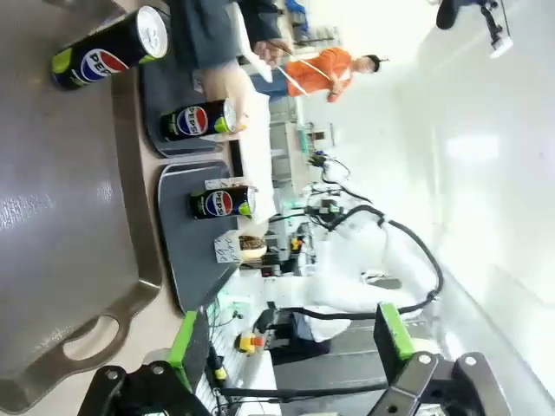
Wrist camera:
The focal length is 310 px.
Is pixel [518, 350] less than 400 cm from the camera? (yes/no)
Yes
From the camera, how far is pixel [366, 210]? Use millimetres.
The camera is 1106 mm from pixel [366, 210].
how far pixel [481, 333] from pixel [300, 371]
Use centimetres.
Straight line: 176.7 cm.
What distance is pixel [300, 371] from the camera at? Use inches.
Somewhere near 113.7 in.
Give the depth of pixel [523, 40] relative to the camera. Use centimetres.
130.9 cm.
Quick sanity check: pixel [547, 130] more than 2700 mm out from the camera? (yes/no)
No
